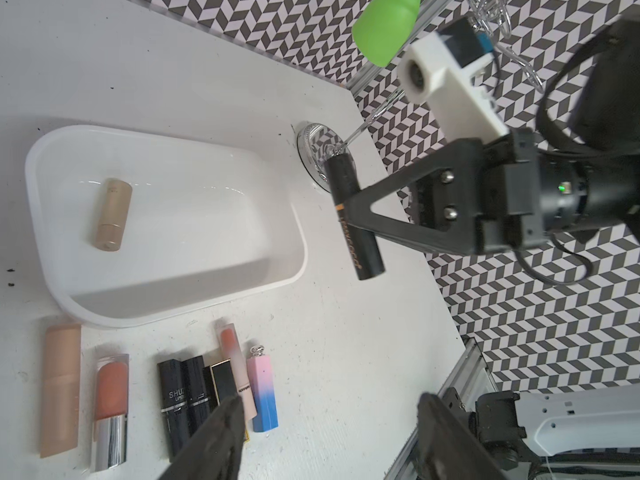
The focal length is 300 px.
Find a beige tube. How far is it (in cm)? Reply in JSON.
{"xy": [118, 196], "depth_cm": 30.0}
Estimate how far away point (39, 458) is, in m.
0.212
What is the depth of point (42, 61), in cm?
32.4
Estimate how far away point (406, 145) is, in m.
0.814
